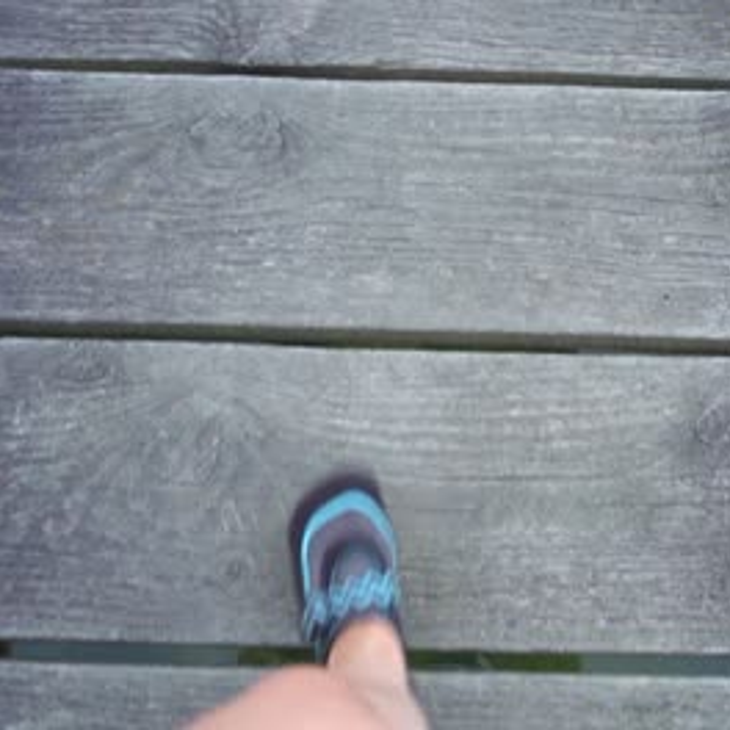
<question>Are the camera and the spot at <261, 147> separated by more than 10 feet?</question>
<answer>no</answer>
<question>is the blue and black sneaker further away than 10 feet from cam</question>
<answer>no</answer>
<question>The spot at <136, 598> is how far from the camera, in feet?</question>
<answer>6.0 feet</answer>
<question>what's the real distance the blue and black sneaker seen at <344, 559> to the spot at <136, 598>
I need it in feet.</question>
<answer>0.7 feet</answer>
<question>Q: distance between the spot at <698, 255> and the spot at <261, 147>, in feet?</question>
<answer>1.6 feet</answer>
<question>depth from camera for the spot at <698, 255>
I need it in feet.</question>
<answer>6.3 feet</answer>
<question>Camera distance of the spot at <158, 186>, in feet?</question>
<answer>6.3 feet</answer>
